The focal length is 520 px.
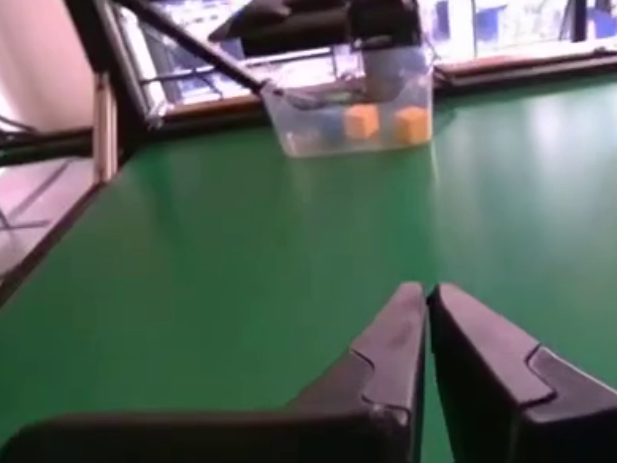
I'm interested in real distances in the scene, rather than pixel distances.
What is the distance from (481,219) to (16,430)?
37.2 centimetres

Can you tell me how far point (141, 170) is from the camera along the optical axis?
706mm

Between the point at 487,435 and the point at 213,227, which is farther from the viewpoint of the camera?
the point at 213,227

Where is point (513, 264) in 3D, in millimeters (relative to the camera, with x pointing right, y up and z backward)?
(158, -25, -385)

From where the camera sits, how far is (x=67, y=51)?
353.0 cm

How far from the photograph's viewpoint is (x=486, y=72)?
0.735 m

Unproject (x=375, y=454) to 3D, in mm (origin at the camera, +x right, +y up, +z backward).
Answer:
(5, -16, -37)

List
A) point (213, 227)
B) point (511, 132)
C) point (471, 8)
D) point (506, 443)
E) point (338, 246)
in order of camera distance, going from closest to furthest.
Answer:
point (506, 443), point (338, 246), point (213, 227), point (511, 132), point (471, 8)

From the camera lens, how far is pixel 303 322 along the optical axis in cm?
38.1

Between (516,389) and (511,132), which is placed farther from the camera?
(511,132)

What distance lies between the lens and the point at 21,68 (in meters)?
3.604

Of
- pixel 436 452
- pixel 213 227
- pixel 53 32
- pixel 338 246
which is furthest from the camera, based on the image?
pixel 53 32

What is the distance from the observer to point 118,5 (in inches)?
27.29

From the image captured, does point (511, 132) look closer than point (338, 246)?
No

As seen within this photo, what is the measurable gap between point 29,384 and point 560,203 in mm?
440

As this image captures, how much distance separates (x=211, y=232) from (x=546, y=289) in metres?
0.316

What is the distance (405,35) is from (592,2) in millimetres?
2663

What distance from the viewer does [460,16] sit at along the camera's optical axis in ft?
10.101

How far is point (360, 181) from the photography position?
55.3cm

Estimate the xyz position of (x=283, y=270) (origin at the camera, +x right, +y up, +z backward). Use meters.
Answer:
(-0.019, -0.032, -0.445)

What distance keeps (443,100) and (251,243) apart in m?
0.391

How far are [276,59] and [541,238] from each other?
829 mm

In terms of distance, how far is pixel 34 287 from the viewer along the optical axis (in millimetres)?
504
